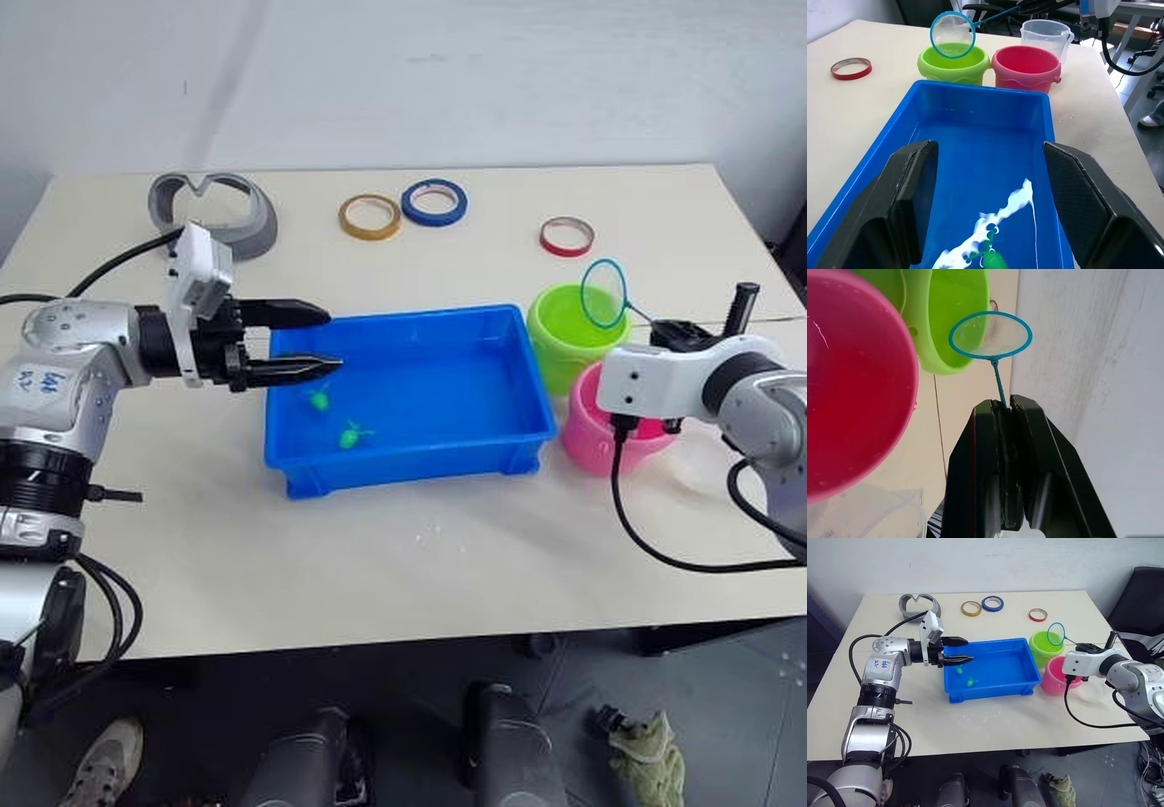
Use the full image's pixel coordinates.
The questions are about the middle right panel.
Prompt: Given 200 centimeters, is the surface at (x=1101, y=431) nearer the camera than that? Reply YES or NO.
Response: YES

Prompt: Given the surface at (x=1089, y=397) and the surface at (x=1044, y=442), return the one closer to the camera.
Response: the surface at (x=1044, y=442)

Prompt: Estimate the camera's range to the surface at (x=1135, y=443).
Response: 63.1 centimeters

